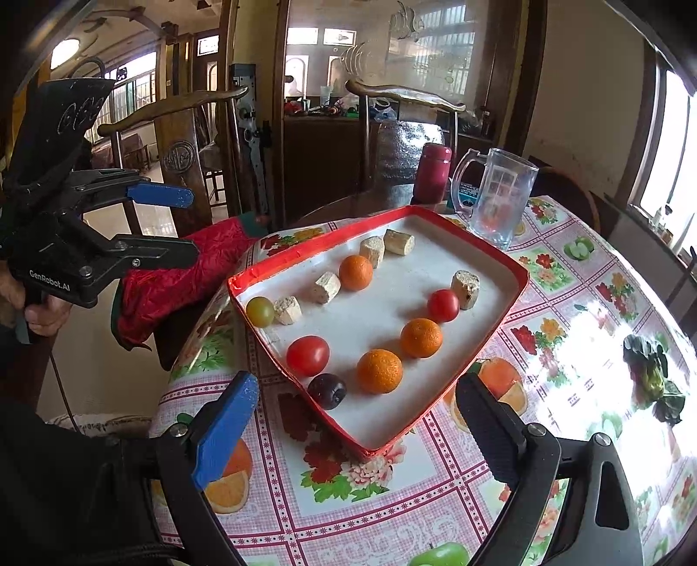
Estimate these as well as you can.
[request] How far back from the lens is pixel 329,512? Tell me briefly.
[reply] The camera is 13.5cm from pixel 329,512.
[request] What's the distance to the glossy floral worktop at 566,314 from the camera position? Tell me briefly.
[reply] The depth is 28.8cm.
[request] How much greater is the camera distance to pixel 348,292 than to pixel 421,325? Tell me briefly.
[reply] I'd say 6.3cm.
[request] How much farther from the viewer is pixel 511,133 than pixel 442,257? Tell me briefly.
[reply] About 96.3cm further away.
[request] What's the straight distance from pixel 463,216 over to the glossy floral worktop at 566,314? Tell me briefly.
[reply] About 26.1cm.
